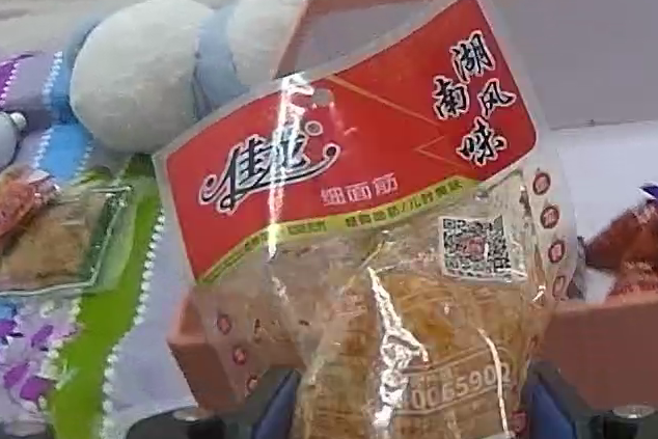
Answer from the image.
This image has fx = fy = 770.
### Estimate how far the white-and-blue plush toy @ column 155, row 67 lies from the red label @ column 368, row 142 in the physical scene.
~378 mm

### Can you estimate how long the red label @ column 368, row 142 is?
~86 mm

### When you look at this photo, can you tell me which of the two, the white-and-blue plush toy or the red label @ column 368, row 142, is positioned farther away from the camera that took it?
the white-and-blue plush toy

